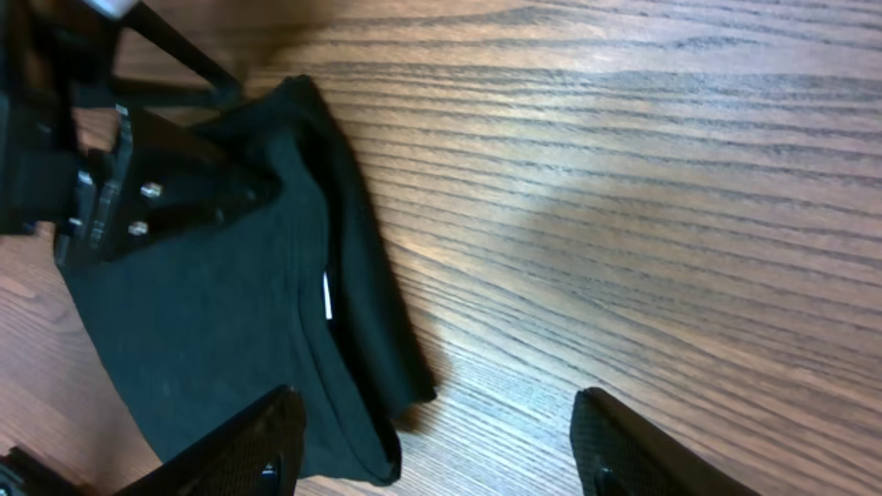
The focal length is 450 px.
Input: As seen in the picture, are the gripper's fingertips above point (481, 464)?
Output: yes
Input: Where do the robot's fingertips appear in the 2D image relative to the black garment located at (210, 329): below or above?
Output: below
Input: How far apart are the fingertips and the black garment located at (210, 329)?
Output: 254 mm
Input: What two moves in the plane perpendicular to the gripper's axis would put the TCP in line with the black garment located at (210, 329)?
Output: 153 mm to the left, then 103 mm down
